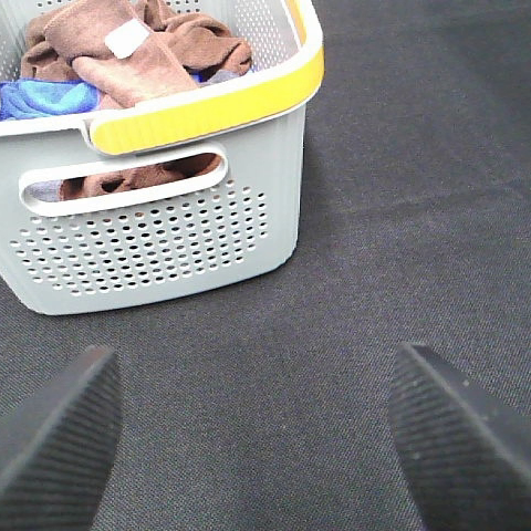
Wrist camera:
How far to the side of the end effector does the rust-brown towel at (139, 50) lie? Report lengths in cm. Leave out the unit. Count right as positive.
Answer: -9.0
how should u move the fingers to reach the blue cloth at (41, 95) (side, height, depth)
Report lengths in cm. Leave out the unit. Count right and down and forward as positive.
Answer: -18.1, -2.1, 39.9
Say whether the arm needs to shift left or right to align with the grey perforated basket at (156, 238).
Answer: left
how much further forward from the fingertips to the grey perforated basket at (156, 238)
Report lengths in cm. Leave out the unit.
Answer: 23.8
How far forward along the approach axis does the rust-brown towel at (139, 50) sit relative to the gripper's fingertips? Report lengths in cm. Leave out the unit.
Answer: 39.0
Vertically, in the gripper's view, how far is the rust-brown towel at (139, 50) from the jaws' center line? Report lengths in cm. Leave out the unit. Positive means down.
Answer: -5.9
